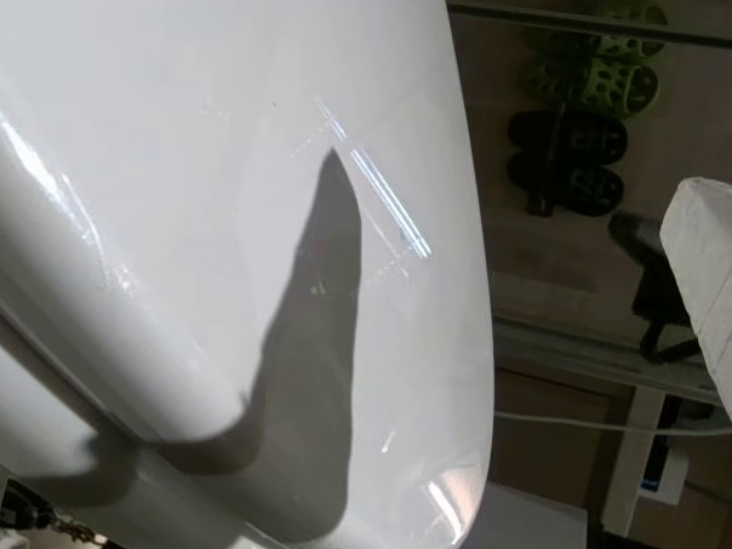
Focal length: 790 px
Distance from the spot at (553, 308) to the spot at (581, 361)?
a: 0.172 m
b: 0.345 m
c: 0.086 m
=> c
What's the depth of the spot at (555, 333) in this frame?
a: 2.828 m
b: 1.819 m
c: 0.752 m
d: 1.169 m
=> d
Is the distance from the camera to the spot at (561, 258) smaller than the distance from the camera to the spot at (581, 361)?
a: Yes
b: No
=> b
Hey, which is nearer the camera, the spot at (658, 120) or the spot at (553, 308)?
a: the spot at (553, 308)
b: the spot at (658, 120)
=> a
distance from camera to the spot at (555, 364)?
a: 0.668 m
b: 0.384 m
c: 1.163 m
d: 2.022 m
=> c
